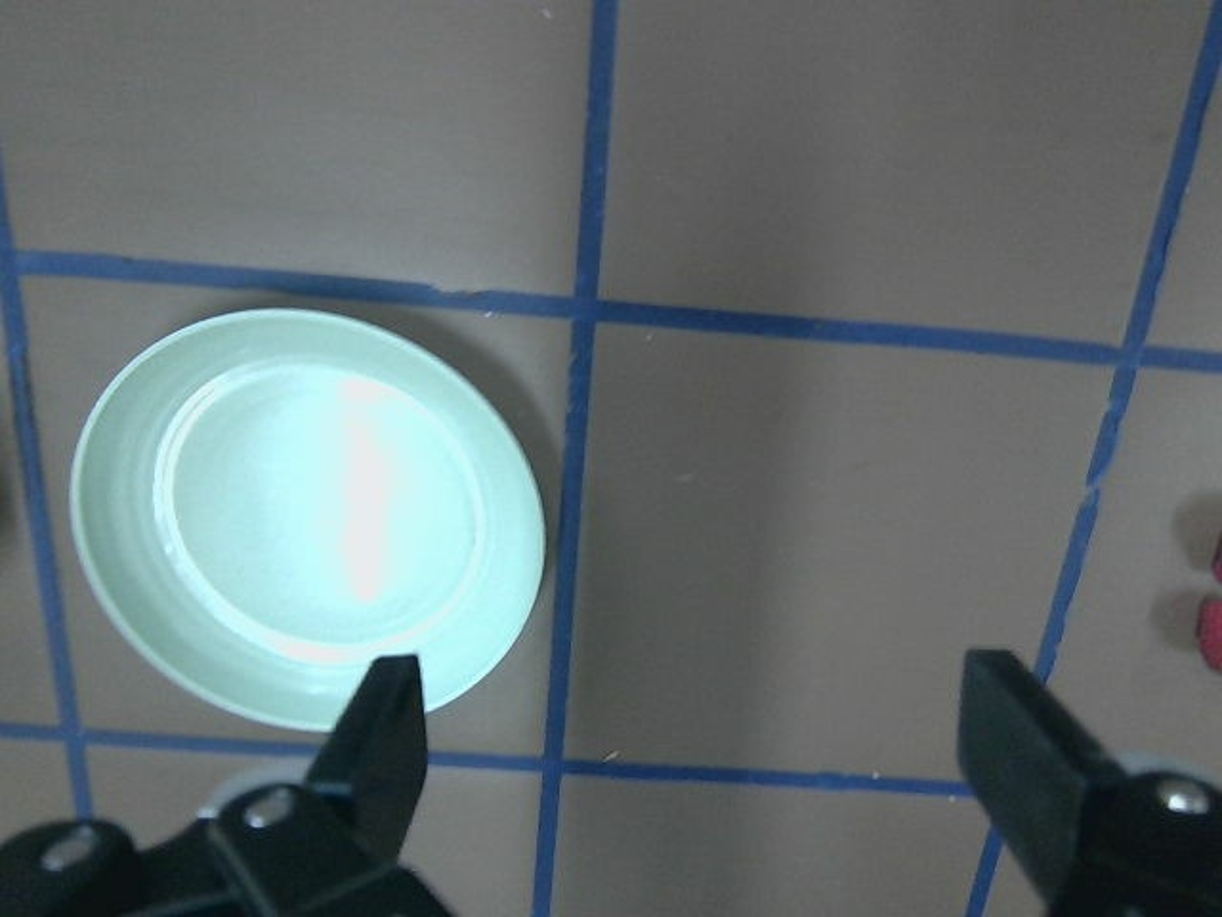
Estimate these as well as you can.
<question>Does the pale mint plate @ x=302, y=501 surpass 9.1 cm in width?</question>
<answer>yes</answer>
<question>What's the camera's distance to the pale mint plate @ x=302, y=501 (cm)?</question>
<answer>about 39.6 cm</answer>
